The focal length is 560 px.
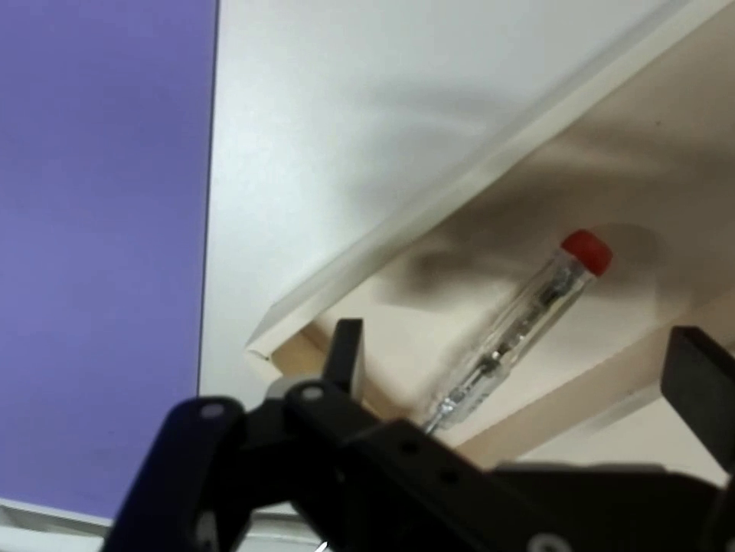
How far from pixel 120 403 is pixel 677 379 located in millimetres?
200

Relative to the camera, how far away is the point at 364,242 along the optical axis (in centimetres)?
18.2

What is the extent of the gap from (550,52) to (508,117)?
0.02m

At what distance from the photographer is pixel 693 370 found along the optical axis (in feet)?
0.45

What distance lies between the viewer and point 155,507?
86 mm

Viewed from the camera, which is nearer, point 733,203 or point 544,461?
point 733,203

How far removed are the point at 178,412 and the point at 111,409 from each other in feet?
0.46

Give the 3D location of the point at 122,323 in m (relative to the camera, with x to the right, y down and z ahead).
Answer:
(-0.089, 0.018, 0.213)

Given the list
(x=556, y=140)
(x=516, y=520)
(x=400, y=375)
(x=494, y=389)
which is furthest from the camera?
(x=400, y=375)

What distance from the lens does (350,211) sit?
185mm

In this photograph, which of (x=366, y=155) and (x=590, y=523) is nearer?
(x=590, y=523)

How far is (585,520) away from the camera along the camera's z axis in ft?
0.27

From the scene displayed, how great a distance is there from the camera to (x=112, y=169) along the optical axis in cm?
18.8

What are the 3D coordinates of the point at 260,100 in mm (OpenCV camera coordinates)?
(-32, -53, 173)

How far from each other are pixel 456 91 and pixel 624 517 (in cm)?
12.3

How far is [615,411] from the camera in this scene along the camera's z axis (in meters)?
0.18

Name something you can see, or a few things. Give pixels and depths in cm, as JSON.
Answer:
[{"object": "screwdriver", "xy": [532, 313], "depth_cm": 18.3}]

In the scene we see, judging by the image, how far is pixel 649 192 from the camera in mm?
167
